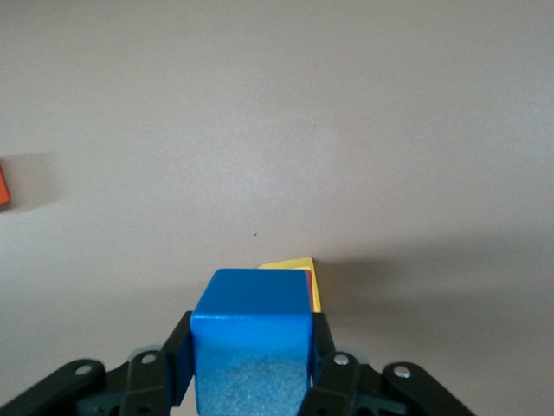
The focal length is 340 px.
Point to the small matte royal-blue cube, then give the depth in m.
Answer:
[252, 333], 0.135 m

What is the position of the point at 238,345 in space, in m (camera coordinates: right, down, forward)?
(-0.017, 0.055, 0.136)

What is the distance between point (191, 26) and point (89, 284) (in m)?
0.274

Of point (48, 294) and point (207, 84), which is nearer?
point (207, 84)

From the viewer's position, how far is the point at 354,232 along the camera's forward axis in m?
0.303

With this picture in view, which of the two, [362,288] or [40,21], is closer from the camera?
[362,288]

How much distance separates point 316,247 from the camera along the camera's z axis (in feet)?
1.010

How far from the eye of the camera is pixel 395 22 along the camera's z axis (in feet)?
0.966

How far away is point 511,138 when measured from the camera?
0.935 ft

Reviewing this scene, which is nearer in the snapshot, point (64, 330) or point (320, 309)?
point (320, 309)

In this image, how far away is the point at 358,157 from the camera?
11.85 inches

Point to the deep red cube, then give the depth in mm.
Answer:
(311,290), 162 mm

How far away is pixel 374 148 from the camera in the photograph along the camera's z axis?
0.982ft

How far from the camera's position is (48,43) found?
1.101 ft

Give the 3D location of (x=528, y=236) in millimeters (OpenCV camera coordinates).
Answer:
(214, 23, 285)

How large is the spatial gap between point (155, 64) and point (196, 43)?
0.045 meters

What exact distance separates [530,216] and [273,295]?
0.843 feet

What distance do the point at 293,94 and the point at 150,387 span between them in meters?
0.266

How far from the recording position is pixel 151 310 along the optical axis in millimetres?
329
